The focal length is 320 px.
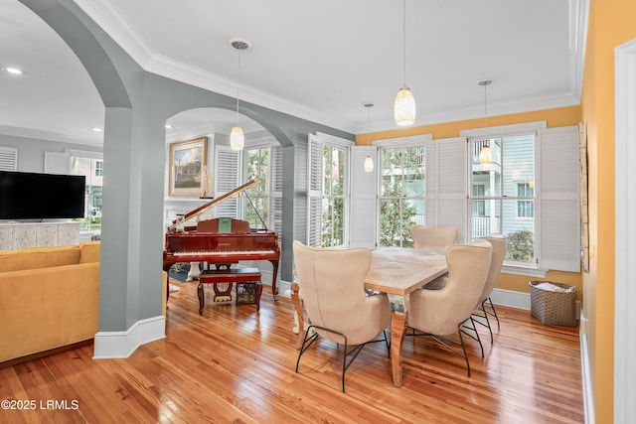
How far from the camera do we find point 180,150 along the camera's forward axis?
6379 millimetres

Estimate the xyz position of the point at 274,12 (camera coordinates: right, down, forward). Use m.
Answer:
(-0.32, -1.46, 2.36)

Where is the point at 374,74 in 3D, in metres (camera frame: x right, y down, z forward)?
(0.60, -1.47, 3.46)

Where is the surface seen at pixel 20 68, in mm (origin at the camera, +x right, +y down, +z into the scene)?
(-3120, -1510, 3389)

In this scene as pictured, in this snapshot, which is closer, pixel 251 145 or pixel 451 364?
pixel 451 364

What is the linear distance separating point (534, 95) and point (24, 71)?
5884mm

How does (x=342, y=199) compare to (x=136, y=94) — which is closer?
(x=136, y=94)

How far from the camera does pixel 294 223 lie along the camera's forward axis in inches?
182

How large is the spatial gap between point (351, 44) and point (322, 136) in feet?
7.17

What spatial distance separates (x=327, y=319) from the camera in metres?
2.29

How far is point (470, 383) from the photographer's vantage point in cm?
237

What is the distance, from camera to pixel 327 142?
5094 mm

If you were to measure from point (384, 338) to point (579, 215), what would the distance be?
266cm

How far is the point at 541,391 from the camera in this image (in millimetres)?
2281

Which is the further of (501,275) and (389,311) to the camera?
(501,275)

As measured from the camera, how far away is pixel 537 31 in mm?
2547

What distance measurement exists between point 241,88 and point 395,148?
270 cm

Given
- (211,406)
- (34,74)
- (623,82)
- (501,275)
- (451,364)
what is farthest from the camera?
(501,275)

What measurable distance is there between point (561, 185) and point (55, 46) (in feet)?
18.2

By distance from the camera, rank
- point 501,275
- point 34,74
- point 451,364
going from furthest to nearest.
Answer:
point 501,275 → point 34,74 → point 451,364

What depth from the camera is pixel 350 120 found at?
5.36 m

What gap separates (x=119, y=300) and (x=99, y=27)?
2123 mm

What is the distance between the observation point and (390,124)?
17.5 ft
